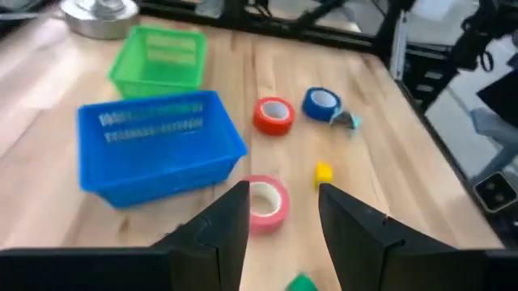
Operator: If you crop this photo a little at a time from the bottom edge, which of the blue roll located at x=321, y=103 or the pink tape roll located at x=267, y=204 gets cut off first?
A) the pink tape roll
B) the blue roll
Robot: A) the pink tape roll
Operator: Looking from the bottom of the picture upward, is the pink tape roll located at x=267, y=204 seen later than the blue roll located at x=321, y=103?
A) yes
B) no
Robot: B) no
